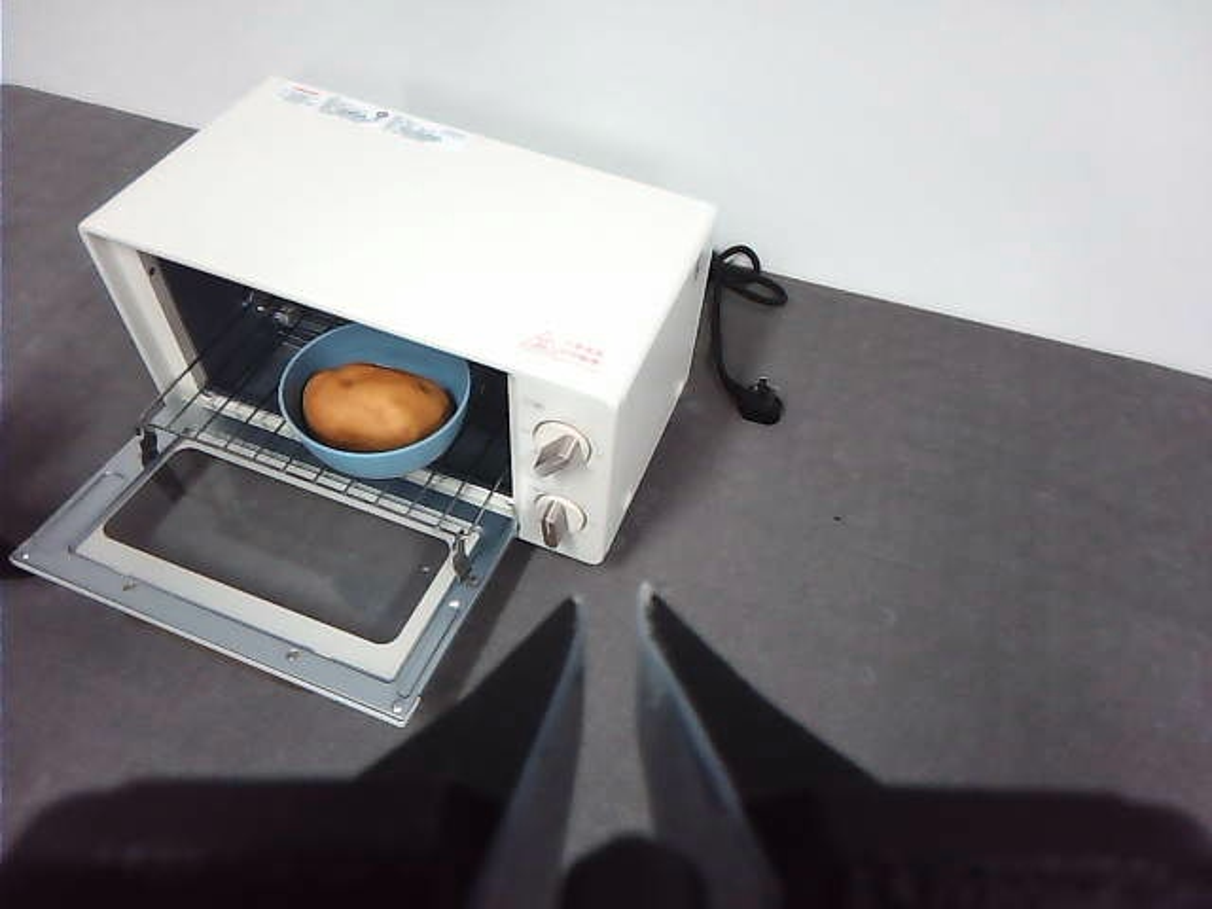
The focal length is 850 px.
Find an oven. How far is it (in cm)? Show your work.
Position in the image: (317, 213)
Edge pixels: (272, 673), (437, 123)
Size in pixels = √((437 - 272)² + (673 - 123)²) = 574 px
Actual size ≈ 39.5 cm
Depth = focal length × actual size / size in pixels = 850 × 39.5 / 574 = 58.5 cm
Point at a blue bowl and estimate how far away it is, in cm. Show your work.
Position in the image: (343, 345)
Edge pixels: (283, 376), (458, 434)
Size in pixels = √((458 - 283)² + (434 - 376)²) = 184 px
Actual size ≈ 11.6 cm
Depth = focal length × actual size / size in pixels = 850 × 11.6 / 184 = 53.6 cm
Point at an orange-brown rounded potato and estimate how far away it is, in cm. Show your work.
Position in the image: (360, 406)
Edge pixels: (303, 408), (451, 408)
Size in pixels = 451 - 303 = 148 px
Actual size ≈ 9.2 cm
Depth = focal length × actual size / size in pixels = 850 × 9.2 / 148 = 52.8 cm
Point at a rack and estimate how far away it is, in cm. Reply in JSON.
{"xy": [220, 406], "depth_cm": 64.0}
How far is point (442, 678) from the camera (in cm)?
57.8
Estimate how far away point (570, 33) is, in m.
0.750
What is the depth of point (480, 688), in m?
0.098
